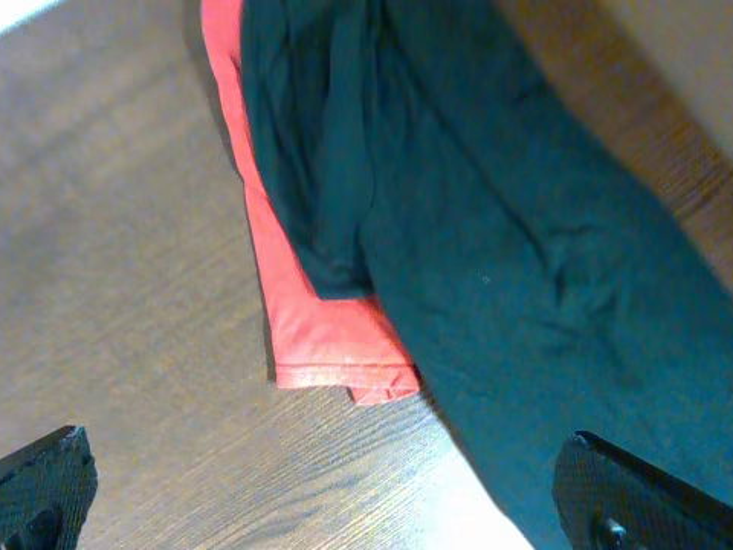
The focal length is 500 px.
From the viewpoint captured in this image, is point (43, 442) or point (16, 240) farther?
point (16, 240)

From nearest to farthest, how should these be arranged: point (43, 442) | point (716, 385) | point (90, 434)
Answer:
point (43, 442) → point (90, 434) → point (716, 385)

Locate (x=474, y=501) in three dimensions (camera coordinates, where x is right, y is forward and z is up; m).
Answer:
(0.071, 0.338, -0.152)

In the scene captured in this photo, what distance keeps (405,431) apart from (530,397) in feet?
0.280

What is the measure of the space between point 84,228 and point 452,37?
295mm

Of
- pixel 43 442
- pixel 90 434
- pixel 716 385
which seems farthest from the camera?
pixel 716 385

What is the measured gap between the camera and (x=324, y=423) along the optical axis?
33.5cm

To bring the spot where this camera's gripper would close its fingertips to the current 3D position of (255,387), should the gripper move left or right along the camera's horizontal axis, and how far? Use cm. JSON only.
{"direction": "left", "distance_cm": 6.7}

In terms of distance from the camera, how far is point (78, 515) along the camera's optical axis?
87 millimetres

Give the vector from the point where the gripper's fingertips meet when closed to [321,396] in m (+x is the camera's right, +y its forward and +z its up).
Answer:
(-0.023, 0.243, -0.048)

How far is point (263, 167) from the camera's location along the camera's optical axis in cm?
34.5

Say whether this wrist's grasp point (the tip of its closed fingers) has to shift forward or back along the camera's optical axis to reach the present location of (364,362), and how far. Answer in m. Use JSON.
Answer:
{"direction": "forward", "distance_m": 0.238}

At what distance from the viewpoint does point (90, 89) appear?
354 millimetres

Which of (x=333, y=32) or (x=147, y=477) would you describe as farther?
(x=333, y=32)

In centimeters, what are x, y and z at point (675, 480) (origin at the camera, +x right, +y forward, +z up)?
(4.5, 7.6, -3.0)

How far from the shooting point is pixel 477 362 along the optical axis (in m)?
0.332

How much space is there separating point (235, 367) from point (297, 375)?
0.142 ft

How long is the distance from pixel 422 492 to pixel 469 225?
7.12 inches

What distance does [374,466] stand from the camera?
33.4 cm

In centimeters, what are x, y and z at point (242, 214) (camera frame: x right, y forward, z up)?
(-9.0, 35.2, 4.4)

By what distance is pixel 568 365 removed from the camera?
0.339 m

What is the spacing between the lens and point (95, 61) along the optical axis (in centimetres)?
35.8

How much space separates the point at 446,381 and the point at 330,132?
0.584 feet

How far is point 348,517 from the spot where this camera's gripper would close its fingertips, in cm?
26.4

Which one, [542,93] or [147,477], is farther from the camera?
[542,93]

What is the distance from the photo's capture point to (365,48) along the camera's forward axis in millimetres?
342

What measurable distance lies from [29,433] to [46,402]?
0.022m
